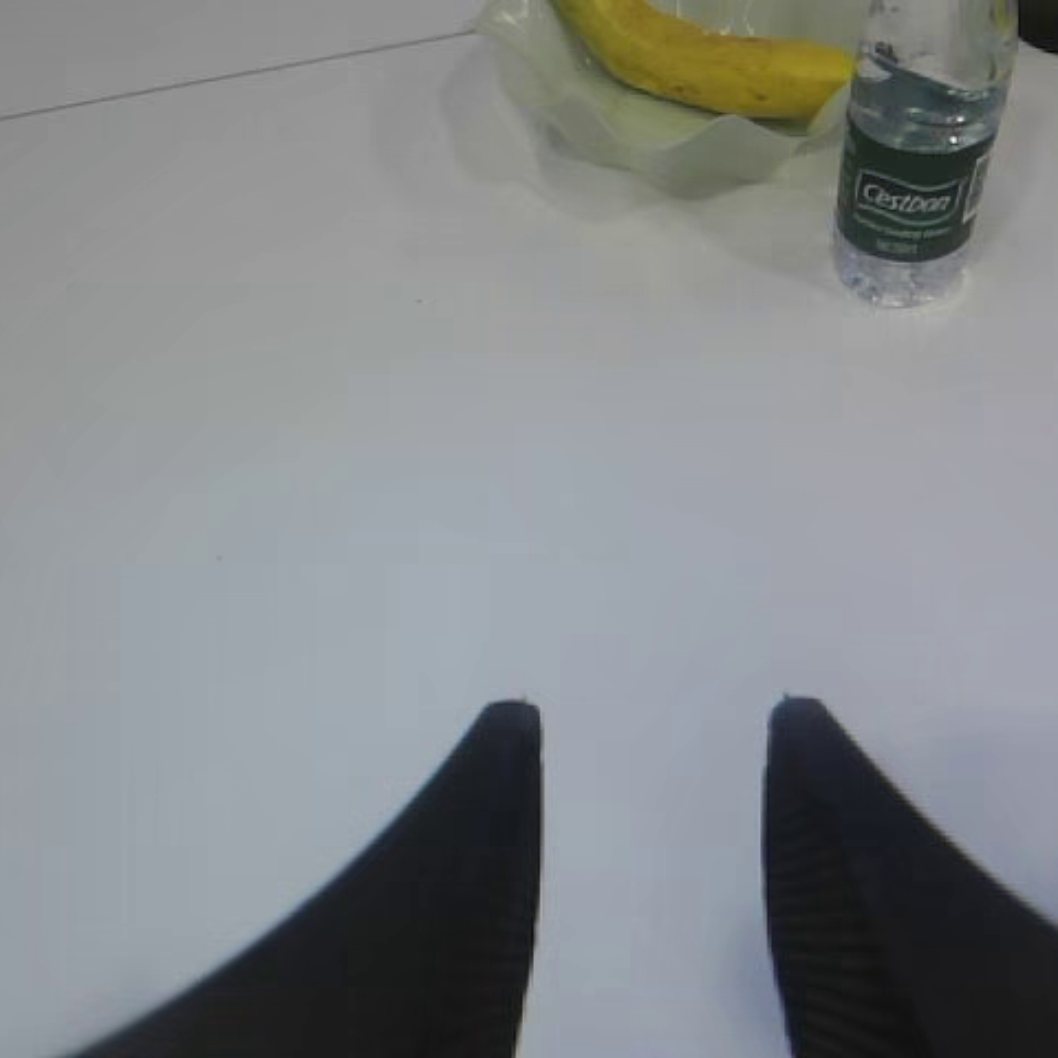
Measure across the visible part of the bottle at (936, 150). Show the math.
True size ~ 5.6 cm
Endpoints: (847, 134), (988, 160)
Size in pixels = sqrt((988 - 847)**2 + (160 - 134)**2) = 143 px
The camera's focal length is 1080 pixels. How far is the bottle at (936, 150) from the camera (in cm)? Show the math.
Depth = focal length * true size / size in pixels = 1080 * 5.6 / 143 = 42.3 cm
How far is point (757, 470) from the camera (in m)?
0.43
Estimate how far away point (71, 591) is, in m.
0.41
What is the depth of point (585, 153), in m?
0.56
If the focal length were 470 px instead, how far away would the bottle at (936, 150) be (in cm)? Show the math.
Depth = focal length * true size / size in pixels = 470 * 5.6 / 143 = 18.4 cm
